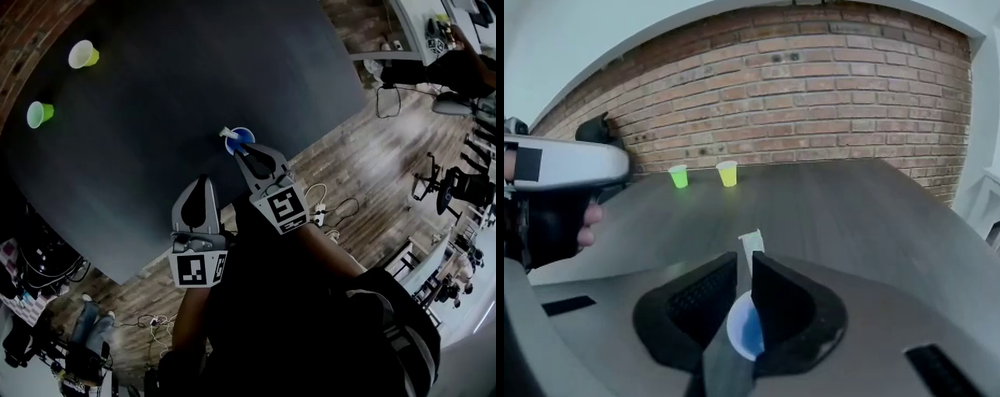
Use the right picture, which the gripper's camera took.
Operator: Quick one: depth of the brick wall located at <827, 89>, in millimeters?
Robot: 516 mm.
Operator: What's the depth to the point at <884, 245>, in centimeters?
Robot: About 26.4 cm from the camera.
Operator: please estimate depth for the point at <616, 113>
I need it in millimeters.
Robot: That's 662 mm.
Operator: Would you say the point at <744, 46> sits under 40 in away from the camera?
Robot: Yes
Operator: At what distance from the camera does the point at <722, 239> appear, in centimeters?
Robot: Maybe 34.6 cm.
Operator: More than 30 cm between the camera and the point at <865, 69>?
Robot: Yes
